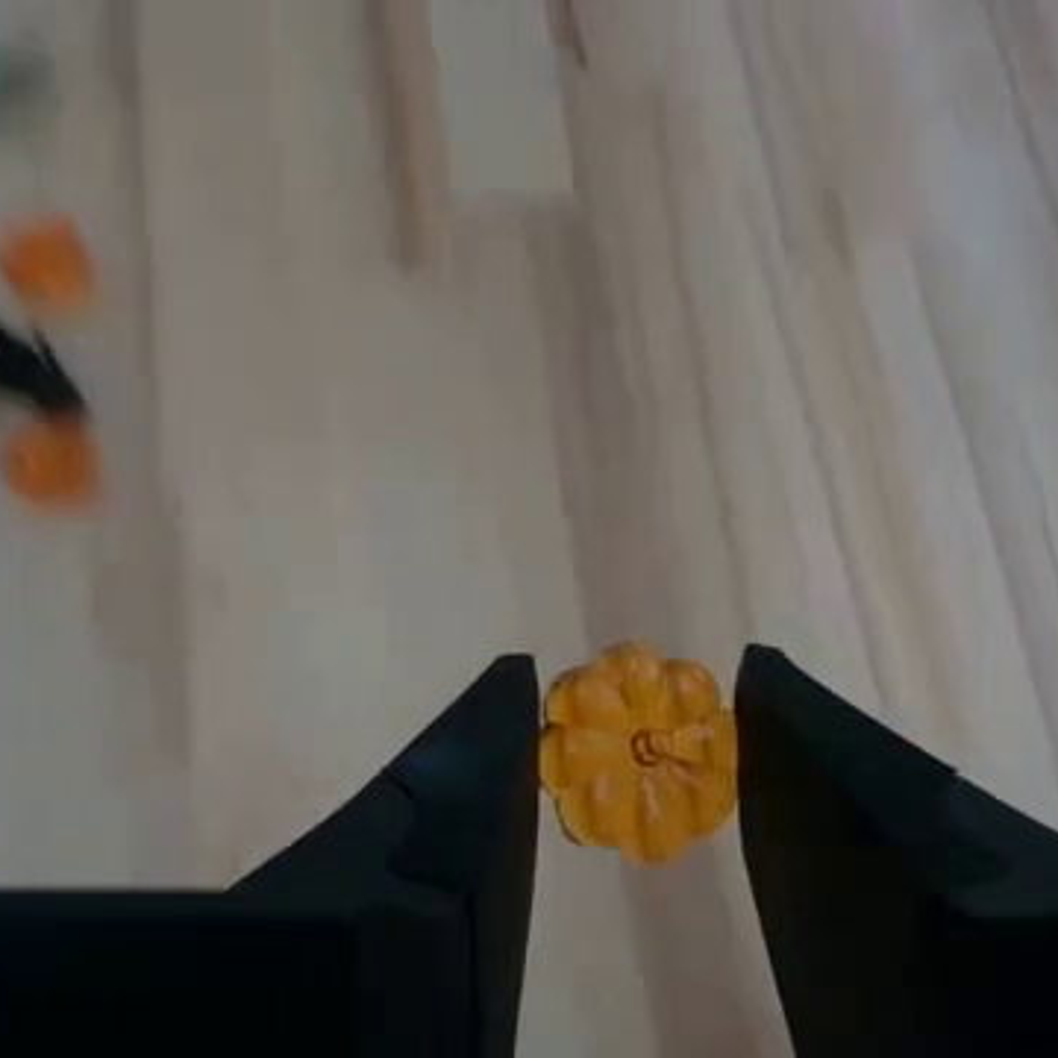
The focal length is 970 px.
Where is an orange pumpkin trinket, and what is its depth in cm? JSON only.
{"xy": [45, 263], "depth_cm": 27.1}
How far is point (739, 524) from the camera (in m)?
0.298
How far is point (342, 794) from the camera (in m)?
0.253
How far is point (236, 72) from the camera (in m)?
0.303
